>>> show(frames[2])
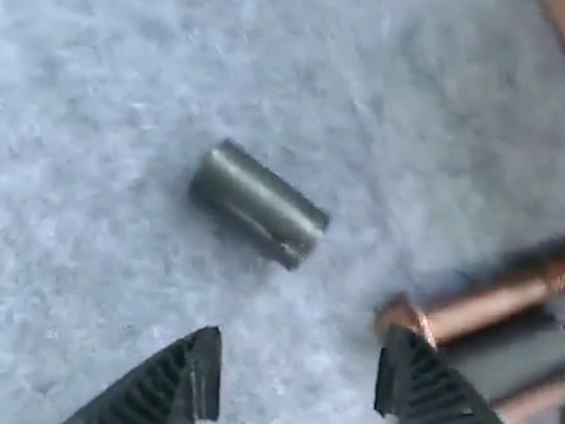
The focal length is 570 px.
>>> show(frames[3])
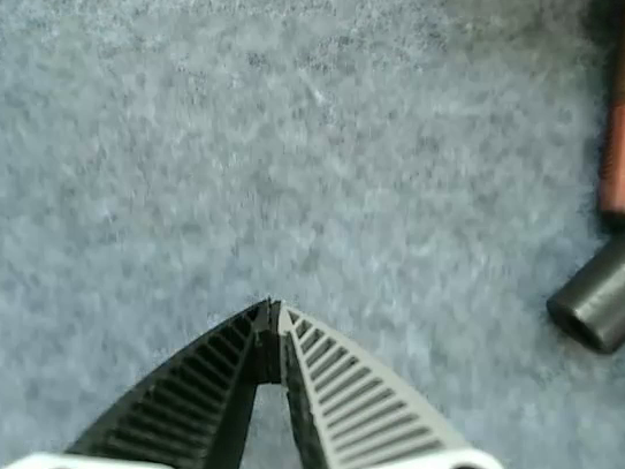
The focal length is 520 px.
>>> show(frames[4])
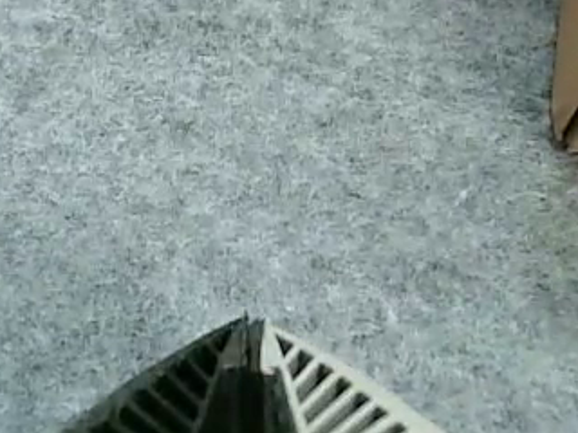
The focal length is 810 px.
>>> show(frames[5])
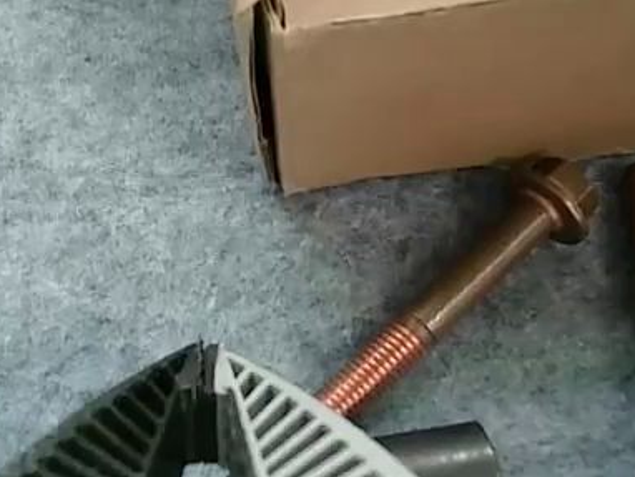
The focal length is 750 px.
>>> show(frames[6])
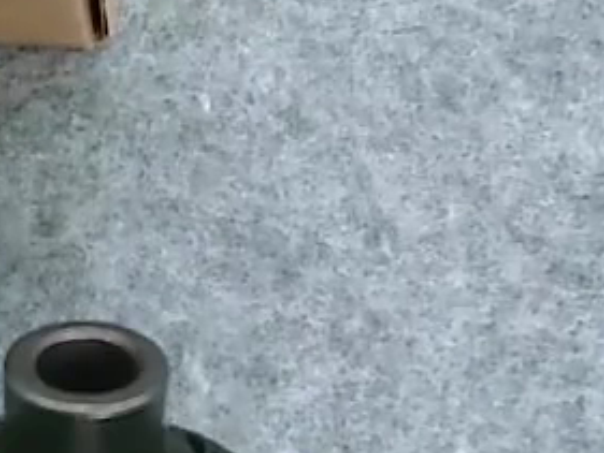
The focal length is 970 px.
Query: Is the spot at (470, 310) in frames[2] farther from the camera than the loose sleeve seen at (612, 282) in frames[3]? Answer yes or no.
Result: yes
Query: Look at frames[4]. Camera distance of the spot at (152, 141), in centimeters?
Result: 17.4
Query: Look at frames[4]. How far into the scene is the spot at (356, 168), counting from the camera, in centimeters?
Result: 17.4
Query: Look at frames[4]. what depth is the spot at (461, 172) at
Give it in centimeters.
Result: 17.5
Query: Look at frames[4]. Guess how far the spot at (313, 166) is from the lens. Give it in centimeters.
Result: 17.4
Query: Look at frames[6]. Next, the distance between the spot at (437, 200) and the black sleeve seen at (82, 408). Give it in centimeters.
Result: 9.1
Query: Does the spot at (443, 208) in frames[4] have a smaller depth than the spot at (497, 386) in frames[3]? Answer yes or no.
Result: no
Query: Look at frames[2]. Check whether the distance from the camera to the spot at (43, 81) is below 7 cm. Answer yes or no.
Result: no
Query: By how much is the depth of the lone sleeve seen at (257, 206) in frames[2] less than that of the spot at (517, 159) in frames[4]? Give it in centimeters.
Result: 3.9
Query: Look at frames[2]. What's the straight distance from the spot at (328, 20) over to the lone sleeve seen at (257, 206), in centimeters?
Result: 5.7
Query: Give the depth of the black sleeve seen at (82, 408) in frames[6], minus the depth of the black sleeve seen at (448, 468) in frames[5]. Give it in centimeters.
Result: -2.9
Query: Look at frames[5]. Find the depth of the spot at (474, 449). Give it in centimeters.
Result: 13.2
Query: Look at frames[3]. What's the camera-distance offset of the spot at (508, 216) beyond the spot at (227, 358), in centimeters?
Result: 2.2
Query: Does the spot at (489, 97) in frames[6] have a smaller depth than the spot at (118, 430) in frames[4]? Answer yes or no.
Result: no
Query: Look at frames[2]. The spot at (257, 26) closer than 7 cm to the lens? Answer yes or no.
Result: no
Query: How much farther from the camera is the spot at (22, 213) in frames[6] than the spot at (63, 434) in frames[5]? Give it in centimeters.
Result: 7.1
